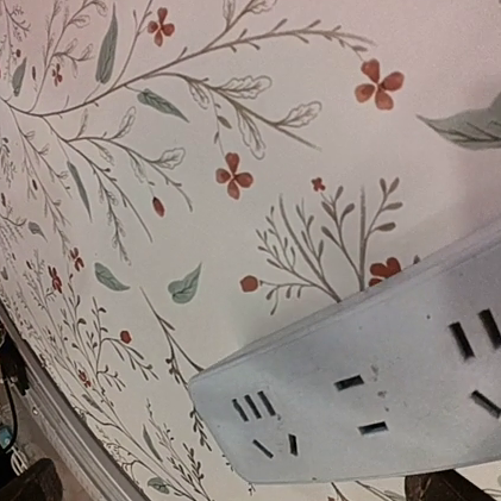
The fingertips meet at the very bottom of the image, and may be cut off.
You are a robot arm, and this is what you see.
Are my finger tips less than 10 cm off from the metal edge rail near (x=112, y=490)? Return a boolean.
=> False
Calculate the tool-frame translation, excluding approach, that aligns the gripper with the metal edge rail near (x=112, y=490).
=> Left 11.4 cm, down 24.8 cm
